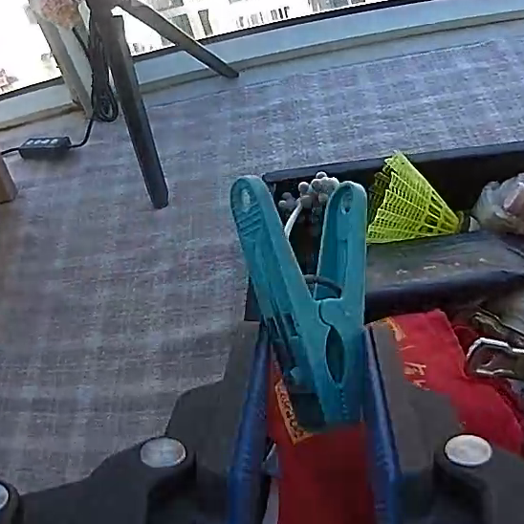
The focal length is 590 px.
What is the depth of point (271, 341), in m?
0.117
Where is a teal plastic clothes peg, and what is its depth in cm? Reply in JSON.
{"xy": [309, 306], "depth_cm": 11.8}
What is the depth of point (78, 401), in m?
0.336
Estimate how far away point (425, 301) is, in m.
0.286
